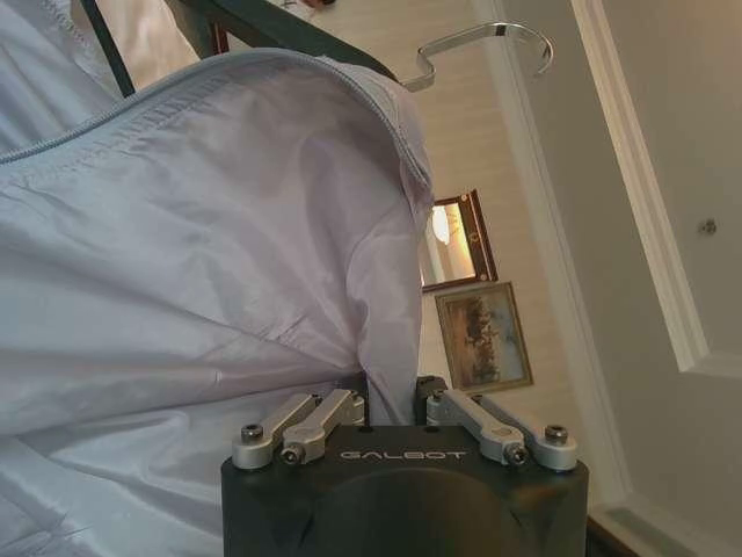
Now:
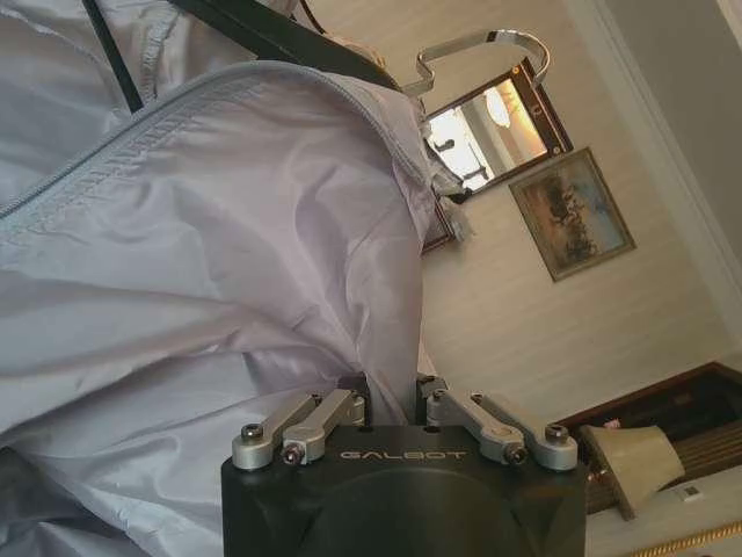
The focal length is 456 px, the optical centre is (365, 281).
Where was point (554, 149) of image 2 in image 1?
[482, 275]
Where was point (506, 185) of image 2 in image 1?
[433, 295]
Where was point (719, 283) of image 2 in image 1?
[596, 435]
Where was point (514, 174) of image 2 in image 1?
[442, 287]
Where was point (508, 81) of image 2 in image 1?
[455, 205]
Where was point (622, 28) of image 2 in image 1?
[556, 192]
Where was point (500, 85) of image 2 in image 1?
[448, 206]
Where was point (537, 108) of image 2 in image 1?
[474, 235]
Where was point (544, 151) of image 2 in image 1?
[472, 274]
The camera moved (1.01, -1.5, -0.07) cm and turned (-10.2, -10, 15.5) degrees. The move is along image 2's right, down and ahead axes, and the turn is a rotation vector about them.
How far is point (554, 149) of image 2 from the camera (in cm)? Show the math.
Match in image 1: (482, 275)
Lens distortion: small
Corrected for the turn = (482, 275) rotated by (10.2, 10, -15.5) degrees = (557, 145)
Parallax in y = 145 − 149 = -4 px, too small to triangulate
Depth ≈ 329.3 cm
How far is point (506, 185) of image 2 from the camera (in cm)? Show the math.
Match in image 1: (433, 295)
Lens distortion: small
Corrected for the turn = (433, 295) rotated by (10.2, 10, -15.5) degrees = (508, 182)
Parallax in y = 182 − 185 = -3 px, too small to triangulate
Depth ≈ 341.2 cm
